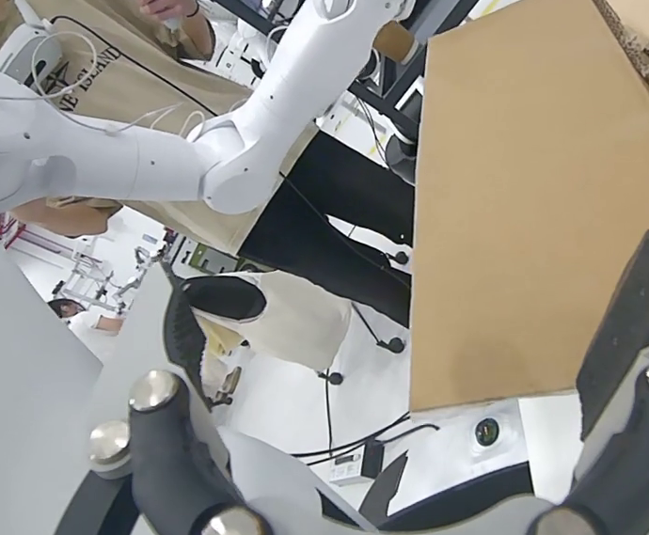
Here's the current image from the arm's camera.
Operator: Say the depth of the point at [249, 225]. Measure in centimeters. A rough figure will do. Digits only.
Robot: 87
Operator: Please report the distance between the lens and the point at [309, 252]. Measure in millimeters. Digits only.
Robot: 956
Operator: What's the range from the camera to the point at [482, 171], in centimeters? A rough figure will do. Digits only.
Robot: 19
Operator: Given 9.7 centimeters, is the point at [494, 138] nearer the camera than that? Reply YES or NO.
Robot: NO
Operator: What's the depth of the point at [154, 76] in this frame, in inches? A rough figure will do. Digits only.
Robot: 35
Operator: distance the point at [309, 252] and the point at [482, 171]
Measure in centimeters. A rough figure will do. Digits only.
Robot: 77
